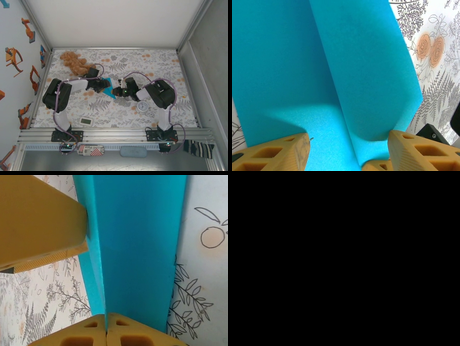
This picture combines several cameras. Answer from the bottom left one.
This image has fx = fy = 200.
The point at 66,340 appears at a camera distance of 7.2 cm.
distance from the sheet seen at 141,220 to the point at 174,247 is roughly 1.7 cm
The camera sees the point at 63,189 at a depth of 18.9 cm.
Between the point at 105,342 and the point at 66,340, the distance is 1.4 cm.
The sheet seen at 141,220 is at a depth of 8.2 cm.
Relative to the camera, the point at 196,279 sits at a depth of 7.7 cm.
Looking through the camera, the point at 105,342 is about 6.8 cm away.
